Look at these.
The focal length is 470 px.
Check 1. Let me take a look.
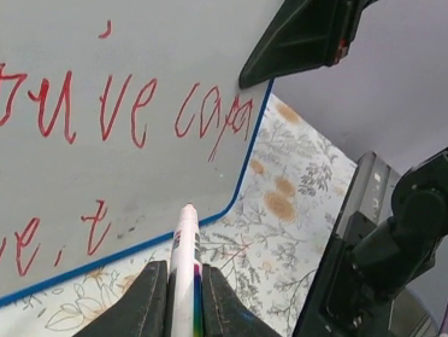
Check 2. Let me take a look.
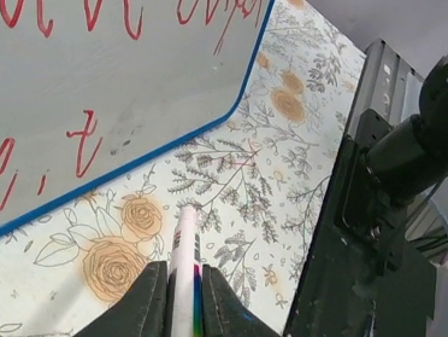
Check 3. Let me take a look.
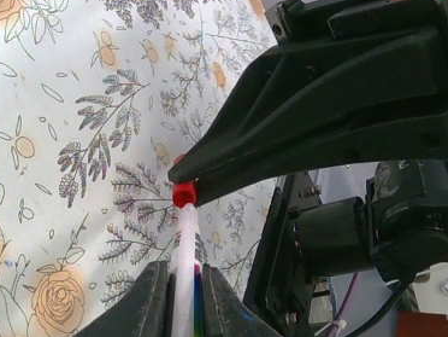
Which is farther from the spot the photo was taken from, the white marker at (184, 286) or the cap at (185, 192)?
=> the cap
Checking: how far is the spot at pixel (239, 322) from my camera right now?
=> 0.093 m
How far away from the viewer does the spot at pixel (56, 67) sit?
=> 0.222 m
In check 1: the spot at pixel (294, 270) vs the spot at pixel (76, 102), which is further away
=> the spot at pixel (294, 270)
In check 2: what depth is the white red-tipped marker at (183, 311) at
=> 0.113 m
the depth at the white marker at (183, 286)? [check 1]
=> 0.129 m
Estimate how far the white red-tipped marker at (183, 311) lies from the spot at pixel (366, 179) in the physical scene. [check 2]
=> 0.357 m
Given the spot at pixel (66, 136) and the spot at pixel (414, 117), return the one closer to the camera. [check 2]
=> the spot at pixel (66, 136)
